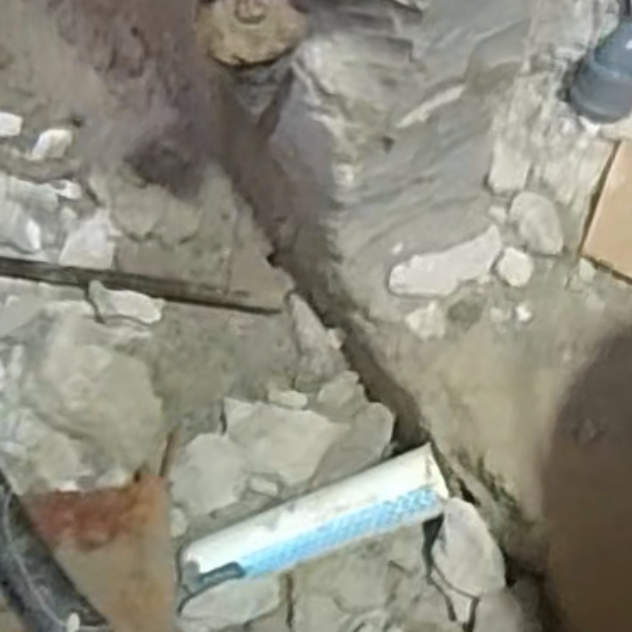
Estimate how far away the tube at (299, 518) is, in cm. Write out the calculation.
Edge pixels: (181, 583), (442, 475)
True size ≈ 13.6 cm
Size in pixels = √((442 - 181)² + (583 - 475)²) = 282 px
Focal length ≈ 1080 px
Depth = focal length × true size / size in pixels = 1080 × 13.6 / 282 = 52.1 cm
